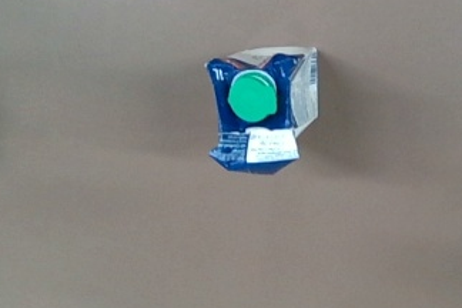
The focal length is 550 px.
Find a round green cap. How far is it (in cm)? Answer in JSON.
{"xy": [251, 94], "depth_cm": 36.3}
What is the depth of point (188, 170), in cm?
59.1
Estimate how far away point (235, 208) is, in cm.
59.4
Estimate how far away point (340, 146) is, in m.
0.567
